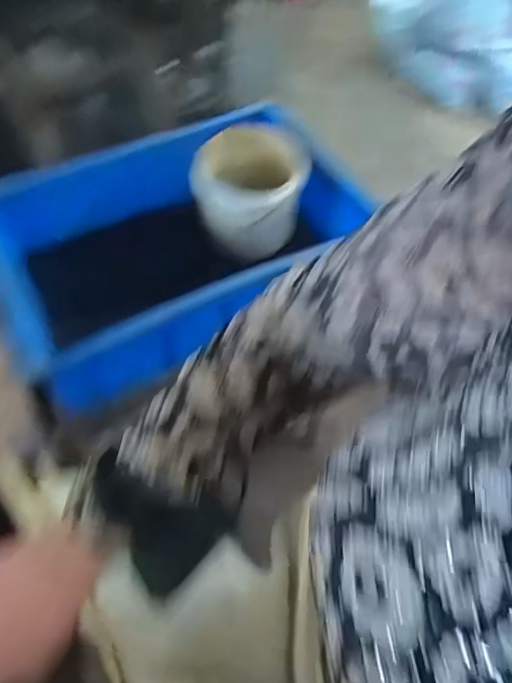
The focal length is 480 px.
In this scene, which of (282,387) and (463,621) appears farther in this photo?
(282,387)

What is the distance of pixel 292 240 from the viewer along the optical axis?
76.1 cm

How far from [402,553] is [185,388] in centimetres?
17.6

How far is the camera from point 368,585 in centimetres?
17.6

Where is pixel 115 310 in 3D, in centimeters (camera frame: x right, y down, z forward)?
(-27.3, -6.2, 93.2)

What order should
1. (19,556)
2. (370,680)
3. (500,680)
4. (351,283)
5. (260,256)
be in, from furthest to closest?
(260,256), (19,556), (351,283), (370,680), (500,680)

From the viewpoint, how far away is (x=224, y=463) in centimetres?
31.2

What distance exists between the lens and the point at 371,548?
0.591 ft

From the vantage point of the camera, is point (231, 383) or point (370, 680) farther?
point (231, 383)

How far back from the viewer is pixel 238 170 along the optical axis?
794 mm

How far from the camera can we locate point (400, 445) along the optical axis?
0.638ft

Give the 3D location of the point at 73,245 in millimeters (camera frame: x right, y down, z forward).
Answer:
(-320, -170, 842)

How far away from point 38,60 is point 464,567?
1.86 metres

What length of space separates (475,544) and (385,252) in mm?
123

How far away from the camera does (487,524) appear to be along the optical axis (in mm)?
154

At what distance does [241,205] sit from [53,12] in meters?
1.08

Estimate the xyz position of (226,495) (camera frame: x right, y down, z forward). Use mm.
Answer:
(-19, 102, 320)

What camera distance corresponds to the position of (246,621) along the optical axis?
0.52 m

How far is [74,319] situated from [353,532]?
0.85m

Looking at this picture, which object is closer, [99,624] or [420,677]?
[420,677]

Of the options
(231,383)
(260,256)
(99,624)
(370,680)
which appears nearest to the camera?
(370,680)

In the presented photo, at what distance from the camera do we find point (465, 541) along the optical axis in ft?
0.52

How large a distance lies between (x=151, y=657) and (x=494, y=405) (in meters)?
0.41
